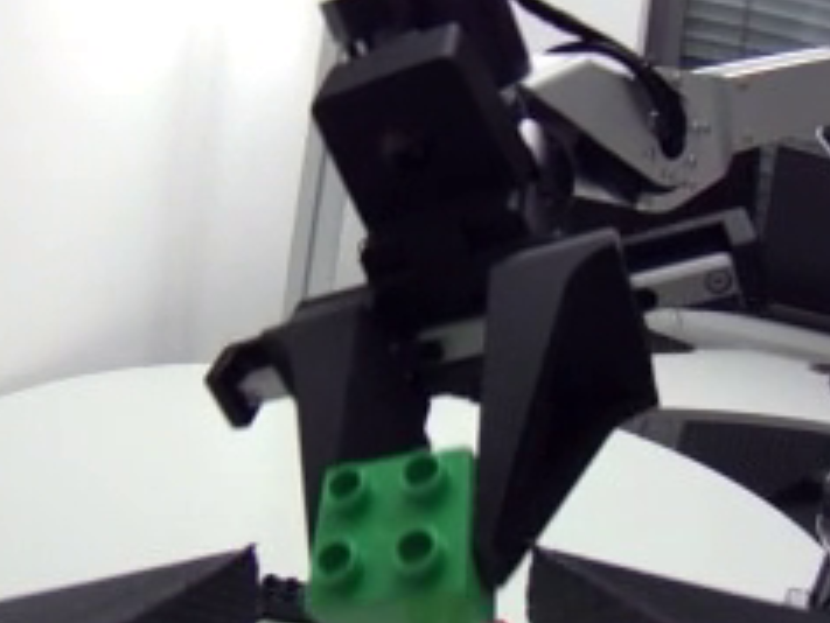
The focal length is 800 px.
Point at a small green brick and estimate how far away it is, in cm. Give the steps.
Pixel: (397, 589)
Opposite edges: (313, 558), (469, 537)
Size in pixels = sqrt((469 - 313)**2 + (558 - 537)**2) = 157 px
Physical size ~ 2.9 cm
Distance = focal length * physical size / size in pixels = 800 * 2.9 / 157 = 14.8 cm
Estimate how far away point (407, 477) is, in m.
0.15
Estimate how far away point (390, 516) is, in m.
0.15
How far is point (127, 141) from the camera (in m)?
1.04
